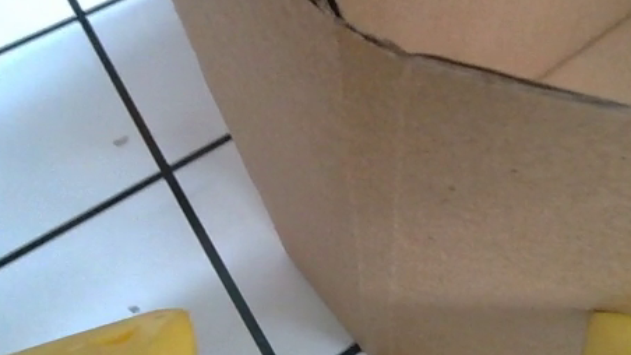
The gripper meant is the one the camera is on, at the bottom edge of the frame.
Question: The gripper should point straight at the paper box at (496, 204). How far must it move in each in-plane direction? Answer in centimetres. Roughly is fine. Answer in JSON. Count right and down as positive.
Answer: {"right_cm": 1, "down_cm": -3}

